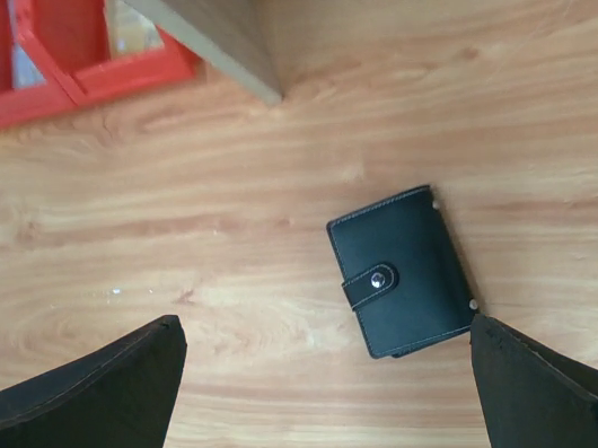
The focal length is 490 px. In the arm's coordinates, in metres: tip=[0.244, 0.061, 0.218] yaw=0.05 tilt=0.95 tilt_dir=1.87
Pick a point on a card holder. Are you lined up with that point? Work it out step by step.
Card holder: pixel (410, 297)
Spot straight below the gripper: (413, 299)
Offset right in the image ≈ -0.002 m
Offset up in the image ≈ 0.002 m
Image right, in the arm's axes = (cos(yaw), sin(yaw)) = (cos(0.05), sin(0.05)) = (0.999, 0.050)
Image up, in the arm's axes = (-sin(yaw), cos(yaw)) = (-0.050, 0.999)
Move = offset right × image right + offset up × image up = -0.002 × (0.999, 0.050) + 0.002 × (-0.050, 0.999) = (-0.002, 0.002) m
Goal = tip + move = (0.244, 0.061) + (-0.002, 0.002) = (0.242, 0.063) m
Distance to move = √((-0.002)² + 0.002²) = 0.003 m
Lined up (within 0.02 m)? 0.003 < 0.02, so yes
